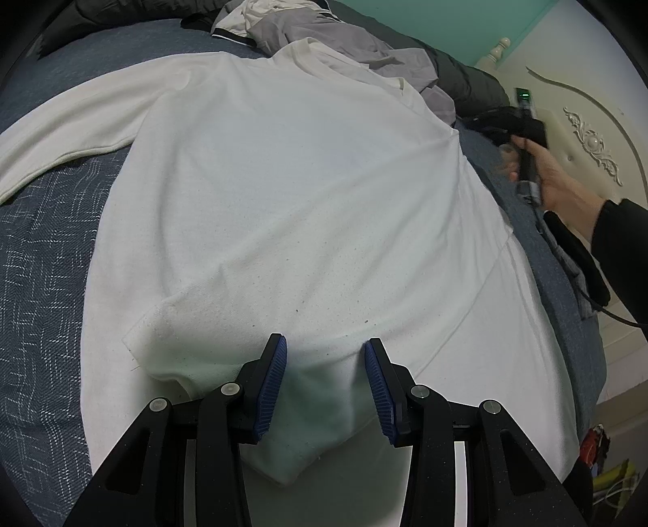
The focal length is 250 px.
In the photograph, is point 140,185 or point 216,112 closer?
point 140,185

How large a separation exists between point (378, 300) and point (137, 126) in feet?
0.656

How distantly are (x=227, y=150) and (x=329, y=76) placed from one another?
0.220m

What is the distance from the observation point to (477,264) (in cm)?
21.1

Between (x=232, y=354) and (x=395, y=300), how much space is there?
9.5 cm

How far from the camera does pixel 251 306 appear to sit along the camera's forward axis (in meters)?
0.107

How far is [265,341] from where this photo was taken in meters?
0.105

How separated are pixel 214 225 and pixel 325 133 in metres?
0.139

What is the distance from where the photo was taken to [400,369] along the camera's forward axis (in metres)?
0.088

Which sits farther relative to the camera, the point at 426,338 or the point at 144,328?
the point at 426,338

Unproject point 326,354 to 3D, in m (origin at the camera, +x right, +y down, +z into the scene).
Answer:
(0.001, 0.037, 0.112)

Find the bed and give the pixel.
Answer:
[44, 251]

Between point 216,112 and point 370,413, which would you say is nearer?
point 370,413

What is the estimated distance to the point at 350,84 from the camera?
0.829ft

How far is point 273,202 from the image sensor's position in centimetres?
13.5

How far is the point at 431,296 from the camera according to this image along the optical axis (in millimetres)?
159

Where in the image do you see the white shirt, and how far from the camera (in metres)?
(307, 194), 0.149 metres

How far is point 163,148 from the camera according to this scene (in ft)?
0.374

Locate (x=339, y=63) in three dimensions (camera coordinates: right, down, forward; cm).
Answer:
(2.1, -29.4, 25.5)
